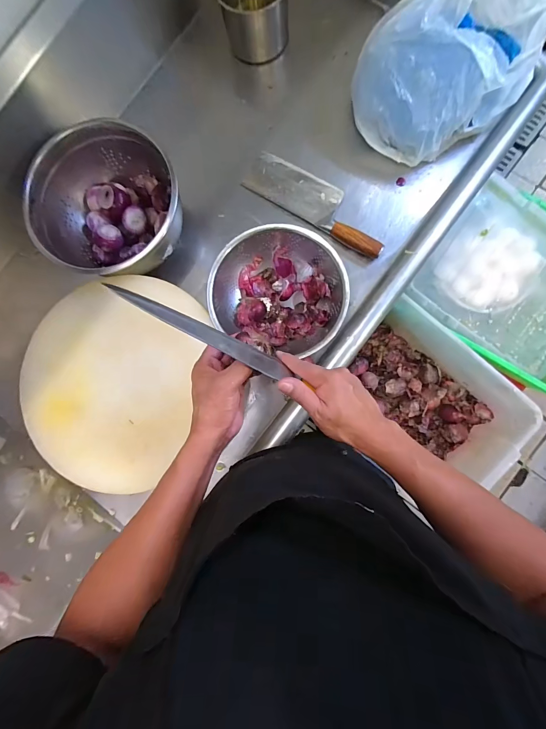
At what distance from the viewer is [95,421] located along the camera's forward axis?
1.814 ft

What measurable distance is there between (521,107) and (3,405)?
1.161 metres

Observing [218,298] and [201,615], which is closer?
[201,615]

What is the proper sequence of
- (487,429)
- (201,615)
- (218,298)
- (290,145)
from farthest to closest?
(487,429)
(290,145)
(218,298)
(201,615)

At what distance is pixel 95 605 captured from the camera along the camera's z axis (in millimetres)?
306

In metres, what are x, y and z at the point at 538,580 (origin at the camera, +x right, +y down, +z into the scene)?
(0.224, 0.183, 0.271)

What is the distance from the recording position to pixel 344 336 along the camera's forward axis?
0.576 meters

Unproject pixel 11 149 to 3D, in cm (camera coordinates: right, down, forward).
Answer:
(-46.7, -38.2, 57.2)

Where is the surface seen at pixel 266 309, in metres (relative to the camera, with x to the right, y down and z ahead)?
(-0.012, -0.101, 0.596)

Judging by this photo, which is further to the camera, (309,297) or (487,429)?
(487,429)

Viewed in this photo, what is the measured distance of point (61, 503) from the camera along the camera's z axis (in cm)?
63.1

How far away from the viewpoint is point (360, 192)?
61.6cm

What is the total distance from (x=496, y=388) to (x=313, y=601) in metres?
0.656

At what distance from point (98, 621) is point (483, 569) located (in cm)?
35.7

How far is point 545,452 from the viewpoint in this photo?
4.416 ft

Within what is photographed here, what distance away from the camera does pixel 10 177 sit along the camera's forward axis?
1.947 feet

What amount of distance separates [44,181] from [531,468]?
1854 mm

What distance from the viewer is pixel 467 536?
304 mm

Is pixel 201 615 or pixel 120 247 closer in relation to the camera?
pixel 201 615

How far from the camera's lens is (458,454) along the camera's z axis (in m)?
0.760

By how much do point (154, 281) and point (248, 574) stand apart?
0.485m

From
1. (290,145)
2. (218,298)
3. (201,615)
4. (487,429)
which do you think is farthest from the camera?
(487,429)

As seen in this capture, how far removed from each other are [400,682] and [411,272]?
552 mm
